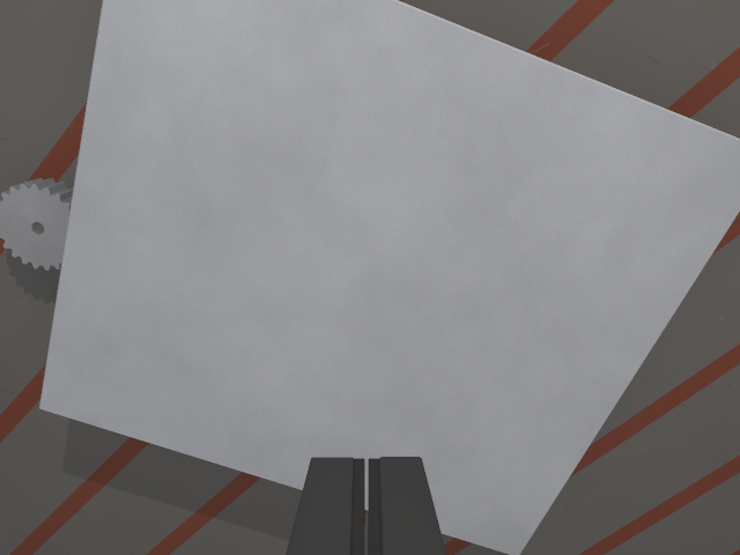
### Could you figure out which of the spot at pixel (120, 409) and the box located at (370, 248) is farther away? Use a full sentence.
Ranking the spot at pixel (120, 409) and the box located at (370, 248) by depth, the farther comes out as the spot at pixel (120, 409).

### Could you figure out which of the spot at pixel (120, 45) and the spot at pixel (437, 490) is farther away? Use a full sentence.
Ranking the spot at pixel (120, 45) and the spot at pixel (437, 490) by depth, the farther comes out as the spot at pixel (437, 490).

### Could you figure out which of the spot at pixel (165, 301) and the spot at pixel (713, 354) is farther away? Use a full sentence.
Ranking the spot at pixel (165, 301) and the spot at pixel (713, 354) by depth, the farther comes out as the spot at pixel (713, 354).

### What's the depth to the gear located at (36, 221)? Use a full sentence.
The photo places the gear located at (36, 221) at a depth of 24.3 centimetres.

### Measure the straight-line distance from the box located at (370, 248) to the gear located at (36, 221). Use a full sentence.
The gear located at (36, 221) lies at a distance from the box located at (370, 248) of about 15.4 centimetres.

